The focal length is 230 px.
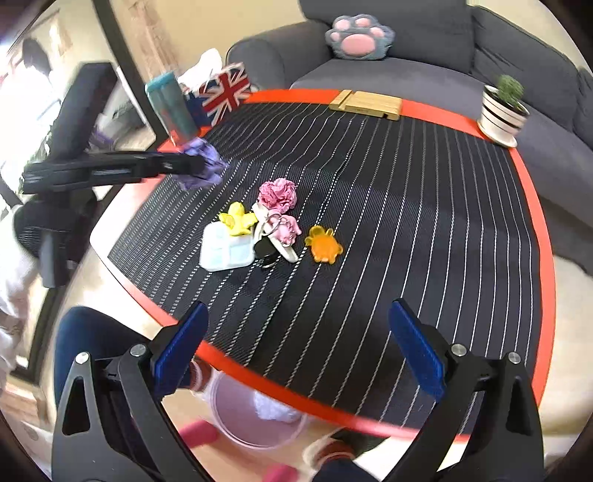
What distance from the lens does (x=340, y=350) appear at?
0.167 m

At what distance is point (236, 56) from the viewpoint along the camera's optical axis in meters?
0.534

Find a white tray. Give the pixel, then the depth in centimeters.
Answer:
(226, 250), 22.5 centimeters

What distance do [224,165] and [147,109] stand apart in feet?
5.133

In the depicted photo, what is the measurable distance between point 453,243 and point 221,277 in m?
0.244

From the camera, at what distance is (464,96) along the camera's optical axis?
1.464ft

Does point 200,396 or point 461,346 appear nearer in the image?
point 461,346

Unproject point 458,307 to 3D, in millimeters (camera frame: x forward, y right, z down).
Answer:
(162, 147, 61)

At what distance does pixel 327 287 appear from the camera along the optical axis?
0.199 meters

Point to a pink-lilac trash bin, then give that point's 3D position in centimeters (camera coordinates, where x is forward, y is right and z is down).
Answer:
(256, 415), at (47.4, -11.0, 47.3)

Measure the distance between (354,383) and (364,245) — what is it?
12.7 centimetres

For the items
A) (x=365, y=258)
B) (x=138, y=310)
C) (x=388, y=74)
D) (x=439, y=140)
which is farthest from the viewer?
(x=138, y=310)

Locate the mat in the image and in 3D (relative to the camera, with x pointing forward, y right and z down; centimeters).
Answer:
(408, 223), at (21.9, 11.6, -1.8)

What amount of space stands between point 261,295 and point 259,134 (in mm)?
283

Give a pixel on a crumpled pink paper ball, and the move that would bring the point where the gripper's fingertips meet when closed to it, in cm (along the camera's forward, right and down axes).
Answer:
(278, 194), offset (10.3, -2.0, -8.4)

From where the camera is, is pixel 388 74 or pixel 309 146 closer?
pixel 309 146

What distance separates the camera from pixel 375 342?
16.5 cm

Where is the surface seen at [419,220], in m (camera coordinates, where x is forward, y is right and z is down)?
(0.217, 0.130, -0.021)

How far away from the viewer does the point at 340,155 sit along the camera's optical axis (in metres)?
0.294

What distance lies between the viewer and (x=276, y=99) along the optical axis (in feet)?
1.447

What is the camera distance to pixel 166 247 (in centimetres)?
25.9
